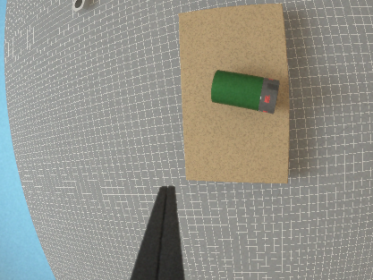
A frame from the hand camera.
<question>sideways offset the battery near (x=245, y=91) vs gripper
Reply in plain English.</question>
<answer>The sideways correction needed to align the end effector with the battery near (x=245, y=91) is 6.3 cm right.</answer>
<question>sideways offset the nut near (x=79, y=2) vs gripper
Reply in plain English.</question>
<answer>The sideways correction needed to align the end effector with the nut near (x=79, y=2) is 16.4 cm left.</answer>
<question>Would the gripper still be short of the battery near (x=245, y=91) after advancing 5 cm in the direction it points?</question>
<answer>Yes</answer>
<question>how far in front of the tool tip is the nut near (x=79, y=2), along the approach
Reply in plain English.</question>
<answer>In the pointing direction, the distance still to close between the jaws and the nut near (x=79, y=2) is 27.2 cm.</answer>
